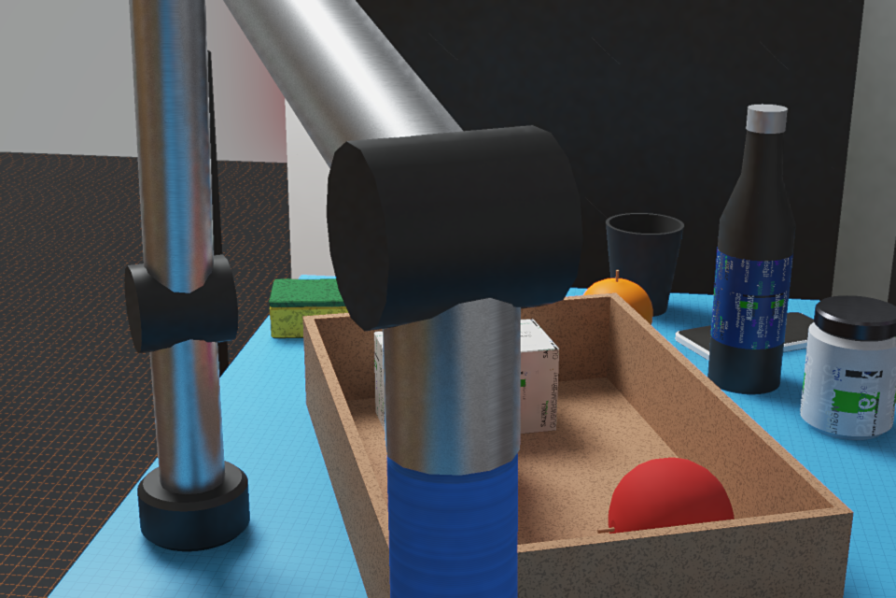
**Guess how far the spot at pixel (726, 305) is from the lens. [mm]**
around 1043 mm

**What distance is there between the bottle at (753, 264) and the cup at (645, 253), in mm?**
around 188 mm

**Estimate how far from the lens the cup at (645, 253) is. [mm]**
around 1198 mm

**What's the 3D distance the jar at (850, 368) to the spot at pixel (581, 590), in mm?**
around 361 mm

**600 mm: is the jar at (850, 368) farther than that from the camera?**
yes

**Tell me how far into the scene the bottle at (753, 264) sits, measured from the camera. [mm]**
around 1020 mm

